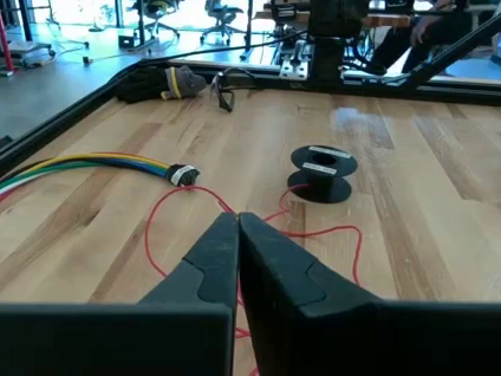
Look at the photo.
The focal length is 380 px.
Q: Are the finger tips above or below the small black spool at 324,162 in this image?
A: below
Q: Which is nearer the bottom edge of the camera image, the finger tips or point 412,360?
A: point 412,360
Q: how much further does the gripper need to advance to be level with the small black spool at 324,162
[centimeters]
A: 27.5
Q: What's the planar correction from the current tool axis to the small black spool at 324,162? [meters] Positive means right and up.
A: +0.109, -0.075
